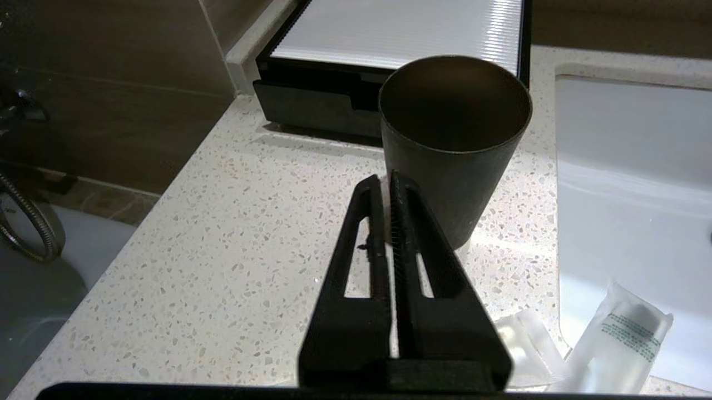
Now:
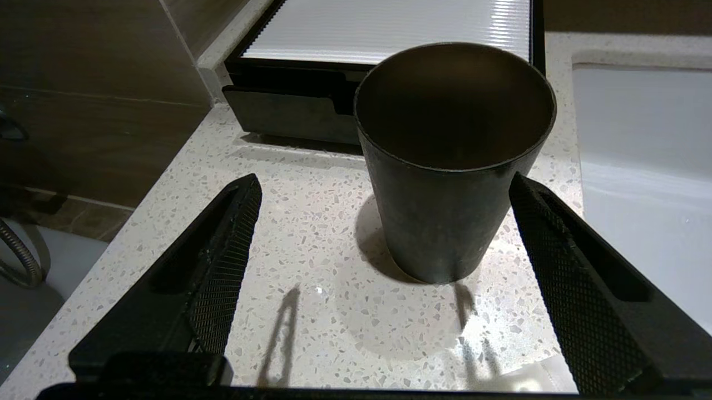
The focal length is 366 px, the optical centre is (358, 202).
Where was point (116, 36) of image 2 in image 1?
[155, 31]
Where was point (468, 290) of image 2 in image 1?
[459, 259]
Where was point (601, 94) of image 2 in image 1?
[580, 102]
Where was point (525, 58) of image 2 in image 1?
[513, 69]
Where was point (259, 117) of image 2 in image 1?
[282, 109]
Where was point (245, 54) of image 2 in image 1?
[273, 53]
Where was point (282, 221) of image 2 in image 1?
[301, 199]
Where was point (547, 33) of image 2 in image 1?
[535, 47]
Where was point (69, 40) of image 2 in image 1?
[109, 32]
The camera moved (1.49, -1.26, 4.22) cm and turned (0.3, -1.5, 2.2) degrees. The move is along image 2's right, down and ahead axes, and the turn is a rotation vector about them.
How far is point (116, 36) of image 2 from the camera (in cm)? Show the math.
Match in image 1: (155, 31)
Lens distortion: small
With the camera's turn undone = (155, 31) rotated by (-0.3, 1.5, -2.2) degrees = (162, 43)
Parallax in x = 162 - 116 = 46 px
Pixels from centre = 162 - 358 = -196 px
Depth = (focal length * move right - pixels from centre * move ahead) / parallax = (366 * 1.49 - (-196) * 4.22) / 46 = (545.34 - (-827.12)) / 46 = 1372.46 / 46 = 29.8 cm
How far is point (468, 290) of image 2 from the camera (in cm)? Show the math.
Match in image 1: (459, 259)
Lens distortion: small
With the camera's turn undone = (459, 259) rotated by (-0.3, 1.5, -2.2) degrees = (472, 257)
Parallax in y = 257 - 290 = -33 px
Pixels from centre = 257 - 202 = 55 px
Depth = (focal length * move down - pixels from centre * move ahead) / parallax = (366 * (-1.26) - 55 * 4.22) / (-33) = (-461.16 - 232.1) / (-33) = -693.26 / (-33) = 21.0 cm
